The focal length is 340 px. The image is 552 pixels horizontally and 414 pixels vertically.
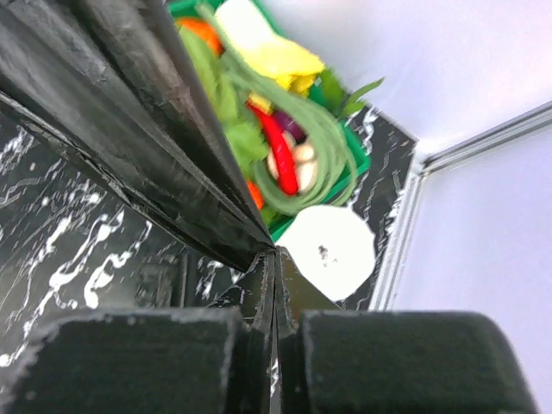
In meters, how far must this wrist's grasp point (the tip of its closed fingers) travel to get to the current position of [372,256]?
0.357

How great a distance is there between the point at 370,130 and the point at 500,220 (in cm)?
28.0

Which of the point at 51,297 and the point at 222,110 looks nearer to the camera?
the point at 51,297

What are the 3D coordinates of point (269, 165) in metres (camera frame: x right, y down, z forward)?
(-0.015, -0.069, 0.511)

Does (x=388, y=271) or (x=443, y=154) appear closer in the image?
(x=388, y=271)

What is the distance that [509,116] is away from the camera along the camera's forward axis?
0.578 m

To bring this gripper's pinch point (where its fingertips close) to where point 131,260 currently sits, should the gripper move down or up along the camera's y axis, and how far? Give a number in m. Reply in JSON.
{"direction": "down", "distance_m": 0.047}

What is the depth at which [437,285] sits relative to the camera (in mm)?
569

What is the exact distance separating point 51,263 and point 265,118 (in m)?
0.345

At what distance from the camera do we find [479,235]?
545 mm

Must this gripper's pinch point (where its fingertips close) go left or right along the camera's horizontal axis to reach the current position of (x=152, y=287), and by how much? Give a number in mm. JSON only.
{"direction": "left", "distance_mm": 170}

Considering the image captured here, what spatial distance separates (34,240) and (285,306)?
1.488 ft

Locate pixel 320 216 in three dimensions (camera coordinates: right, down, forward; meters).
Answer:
(0.055, 0.007, 0.458)

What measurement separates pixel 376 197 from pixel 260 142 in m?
0.274

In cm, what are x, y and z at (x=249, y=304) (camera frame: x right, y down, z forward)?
(-0.7, 2.3, 8.5)

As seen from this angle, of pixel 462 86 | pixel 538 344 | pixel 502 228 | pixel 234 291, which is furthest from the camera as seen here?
pixel 462 86

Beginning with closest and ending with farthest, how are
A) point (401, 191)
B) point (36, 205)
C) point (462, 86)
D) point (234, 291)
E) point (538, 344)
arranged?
point (234, 291) < point (538, 344) < point (36, 205) < point (462, 86) < point (401, 191)

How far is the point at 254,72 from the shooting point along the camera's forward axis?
1.636ft

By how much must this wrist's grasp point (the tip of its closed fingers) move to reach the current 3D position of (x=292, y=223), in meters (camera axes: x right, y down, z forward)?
(0.020, -0.001, 0.316)

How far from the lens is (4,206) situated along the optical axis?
0.413 meters

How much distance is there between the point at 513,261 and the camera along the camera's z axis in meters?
0.472

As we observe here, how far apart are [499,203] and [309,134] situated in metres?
0.332

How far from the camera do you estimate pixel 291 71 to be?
47.9cm

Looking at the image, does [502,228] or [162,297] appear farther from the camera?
[502,228]

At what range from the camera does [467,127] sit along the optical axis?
0.634 m

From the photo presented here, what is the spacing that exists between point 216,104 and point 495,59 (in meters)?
0.423

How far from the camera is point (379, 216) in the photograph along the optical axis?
627mm
